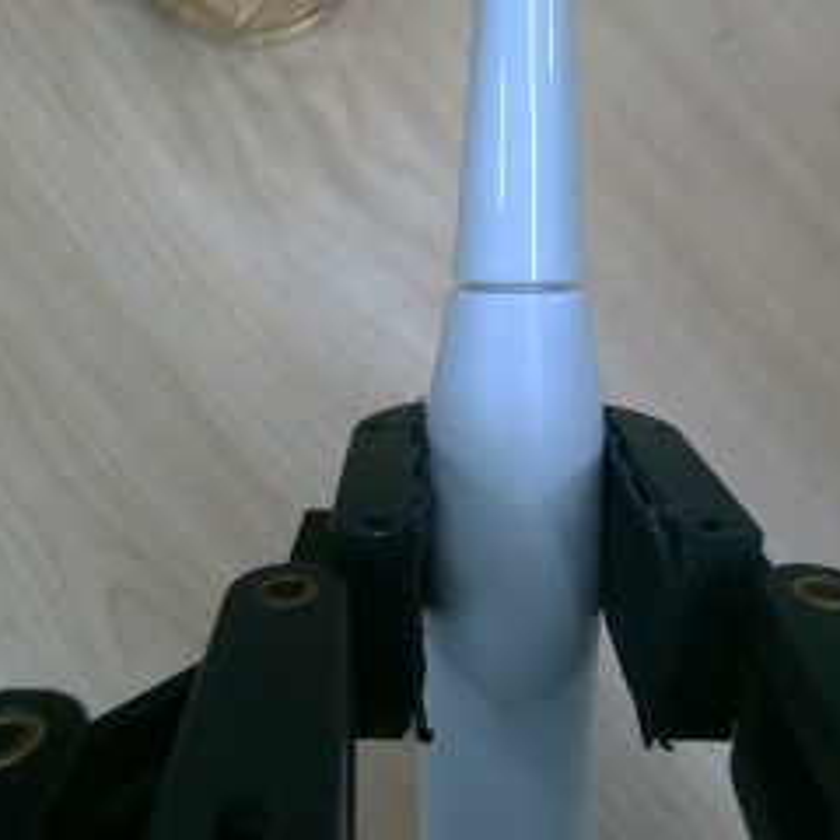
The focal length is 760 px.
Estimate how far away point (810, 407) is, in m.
0.187
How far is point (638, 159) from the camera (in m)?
0.197
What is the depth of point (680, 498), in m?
0.080
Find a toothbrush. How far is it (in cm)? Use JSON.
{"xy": [512, 393], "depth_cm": 8.8}
